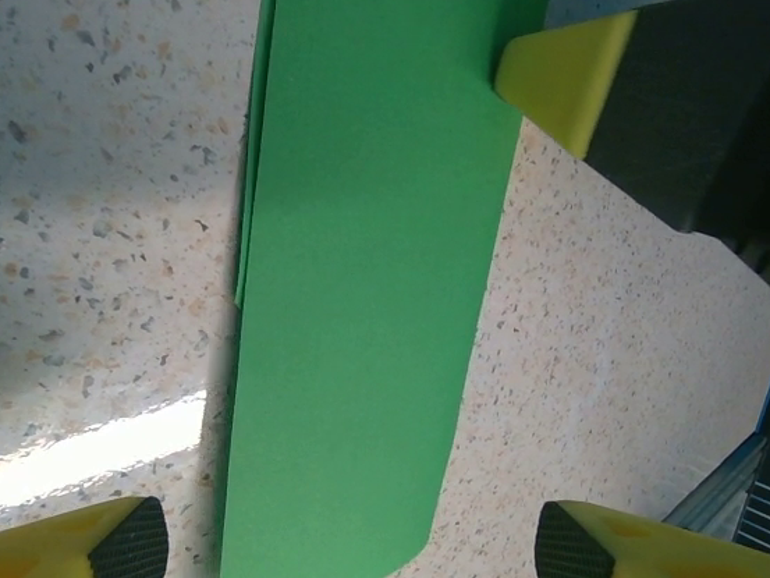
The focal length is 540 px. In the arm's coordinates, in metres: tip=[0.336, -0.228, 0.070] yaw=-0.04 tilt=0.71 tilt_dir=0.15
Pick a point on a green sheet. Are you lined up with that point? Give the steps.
Green sheet: at (387, 145)
Going straight down, the gripper lands at: (199, 403)
Gap right in the image ≈ 0.061 m
Gap up in the image ≈ 0.060 m
Image right, in the arm's axes = (cos(yaw), sin(yaw)) = (cos(-0.04), sin(-0.04)) = (0.999, -0.040)
Image up, in the arm's axes = (-sin(yaw), cos(yaw)) = (0.040, 0.999)
Move = gap right * image right + gap up * image up = 0.061 * (0.999, -0.040) + 0.060 * (0.040, 0.999) = (0.063, 0.058) m
Goal = tip + move = (0.336, -0.228) + (0.063, 0.058) = (0.399, -0.170) m
Length of the move = sqrt(0.063^2 + 0.058^2) = 0.086 m
Lined up (within 0.02 m)? 0.086 >= 0.02, so no
